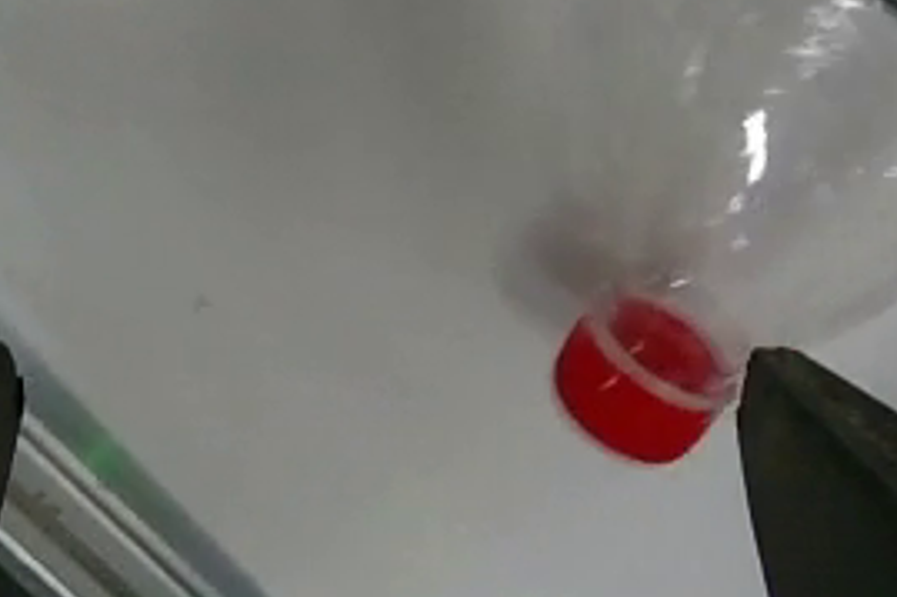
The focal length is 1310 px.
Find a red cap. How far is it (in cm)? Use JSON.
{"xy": [638, 378], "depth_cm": 23.8}
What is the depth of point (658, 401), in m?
0.238
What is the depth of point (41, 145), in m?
0.287
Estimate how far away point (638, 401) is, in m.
0.239
